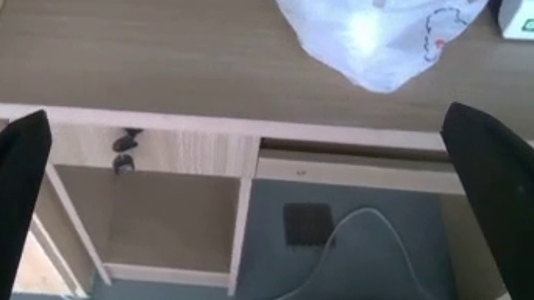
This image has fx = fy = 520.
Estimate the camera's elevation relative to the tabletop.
43.7 cm
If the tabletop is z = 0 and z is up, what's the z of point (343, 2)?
10.6 cm
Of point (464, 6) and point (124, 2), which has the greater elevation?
point (464, 6)
